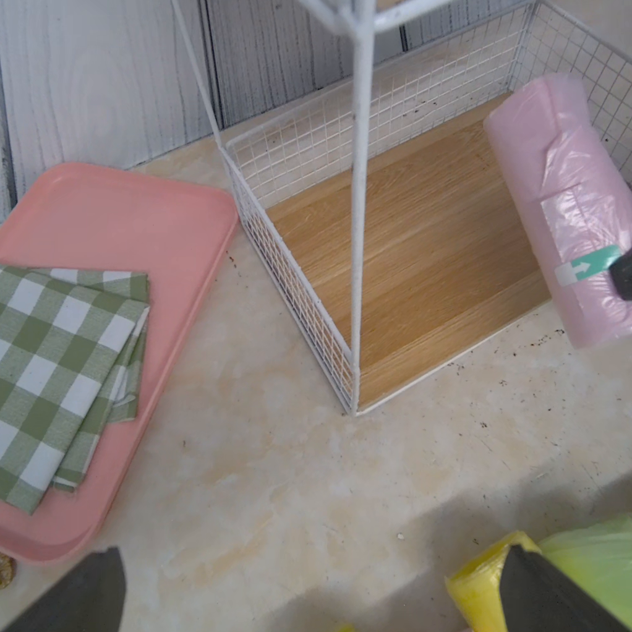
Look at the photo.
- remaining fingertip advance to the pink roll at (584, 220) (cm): 14
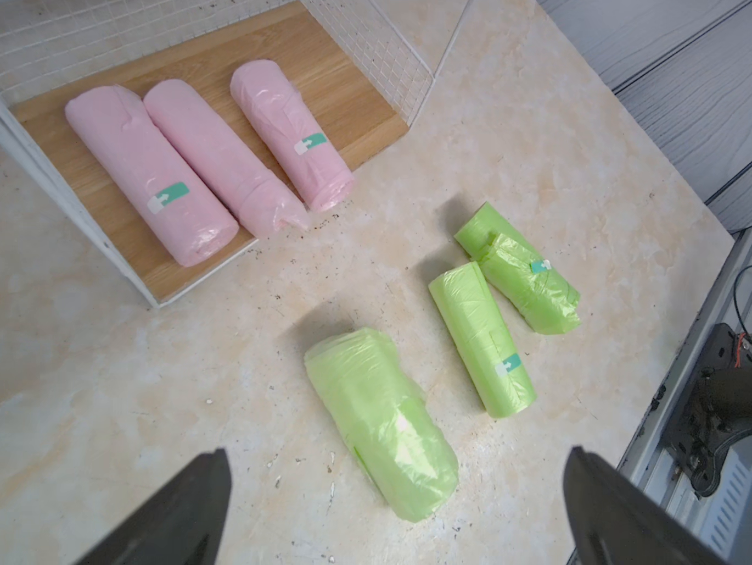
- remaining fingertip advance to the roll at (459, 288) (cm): 22
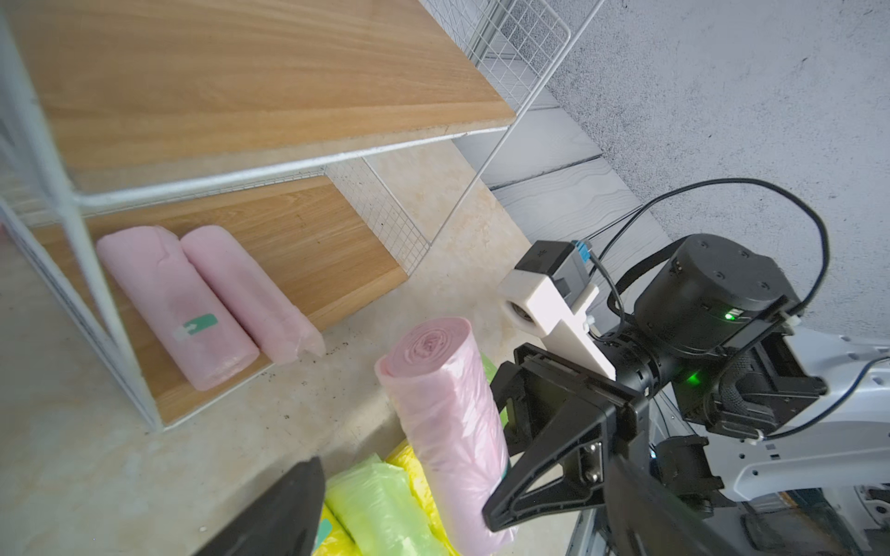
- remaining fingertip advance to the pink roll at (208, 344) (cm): 14
